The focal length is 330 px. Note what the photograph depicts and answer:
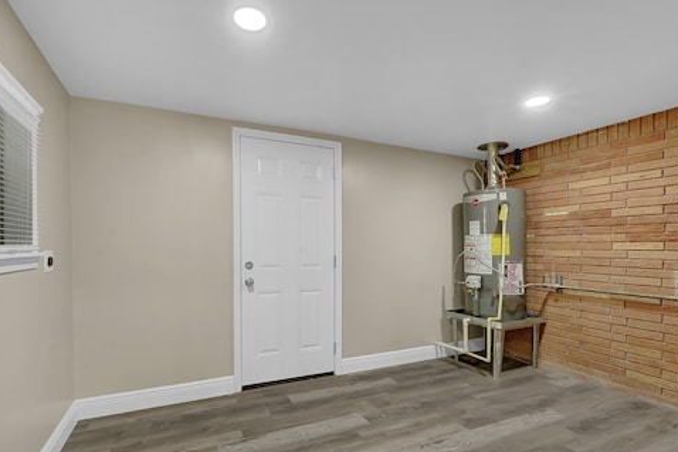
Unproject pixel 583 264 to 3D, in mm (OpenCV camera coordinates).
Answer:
(2317, 384, 3251)

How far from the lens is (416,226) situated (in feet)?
12.2

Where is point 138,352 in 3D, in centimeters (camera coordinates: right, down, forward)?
(-155, 98, 238)

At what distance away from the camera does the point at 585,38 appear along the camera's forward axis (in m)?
1.86

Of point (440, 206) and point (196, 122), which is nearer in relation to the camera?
point (196, 122)

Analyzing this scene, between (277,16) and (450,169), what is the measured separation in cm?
286

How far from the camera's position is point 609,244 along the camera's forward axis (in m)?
3.08

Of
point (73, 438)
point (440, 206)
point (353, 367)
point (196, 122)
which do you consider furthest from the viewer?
point (440, 206)

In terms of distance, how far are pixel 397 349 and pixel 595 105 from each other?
9.00 feet

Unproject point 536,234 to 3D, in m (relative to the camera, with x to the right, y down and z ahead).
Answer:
(2.11, 0.11, 3.67)

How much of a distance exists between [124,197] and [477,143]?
11.0 feet

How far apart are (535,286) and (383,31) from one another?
3.14m

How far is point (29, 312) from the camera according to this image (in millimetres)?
1565

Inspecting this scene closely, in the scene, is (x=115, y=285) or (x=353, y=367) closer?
(x=115, y=285)

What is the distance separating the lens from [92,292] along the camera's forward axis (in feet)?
7.51

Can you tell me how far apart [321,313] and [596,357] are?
101 inches

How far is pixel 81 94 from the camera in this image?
7.62 feet

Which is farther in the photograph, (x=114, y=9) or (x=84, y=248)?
(x=84, y=248)

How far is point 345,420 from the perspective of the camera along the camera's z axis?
2324 millimetres

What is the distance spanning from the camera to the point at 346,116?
112 inches

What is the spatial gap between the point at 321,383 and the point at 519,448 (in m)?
1.59

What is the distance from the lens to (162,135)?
2571 millimetres

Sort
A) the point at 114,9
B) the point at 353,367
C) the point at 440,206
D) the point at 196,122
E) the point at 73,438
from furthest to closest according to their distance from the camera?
the point at 440,206
the point at 353,367
the point at 196,122
the point at 73,438
the point at 114,9
